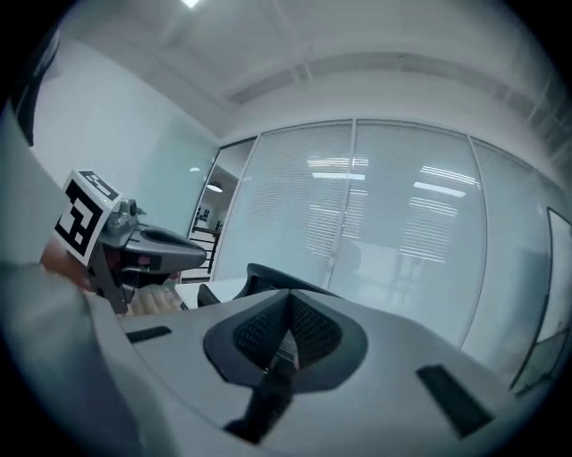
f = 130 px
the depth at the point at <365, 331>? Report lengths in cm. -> About 5.1 cm from the camera.
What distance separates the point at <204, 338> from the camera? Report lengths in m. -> 0.043 m, roughly.
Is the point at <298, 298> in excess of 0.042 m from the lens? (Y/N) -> Y
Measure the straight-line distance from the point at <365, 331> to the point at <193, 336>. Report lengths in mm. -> Around 80 mm.
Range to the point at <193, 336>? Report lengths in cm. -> The point at <193, 336> sits about 4.2 cm away.
